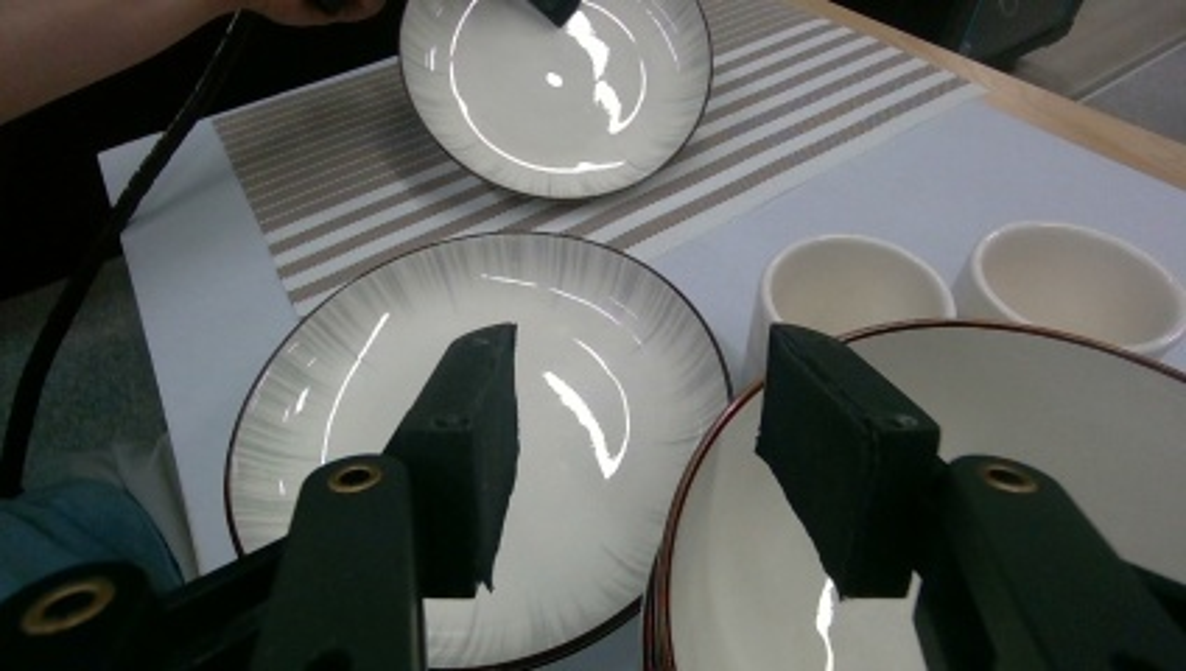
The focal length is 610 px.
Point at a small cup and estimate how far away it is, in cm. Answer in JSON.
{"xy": [846, 283], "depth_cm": 23.4}
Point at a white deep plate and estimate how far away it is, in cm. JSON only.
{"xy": [560, 107], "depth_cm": 36.5}
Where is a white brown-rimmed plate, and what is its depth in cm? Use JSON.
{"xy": [619, 364], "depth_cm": 25.7}
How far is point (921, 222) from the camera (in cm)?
32.6
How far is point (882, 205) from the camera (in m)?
0.336
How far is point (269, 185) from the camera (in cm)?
38.4
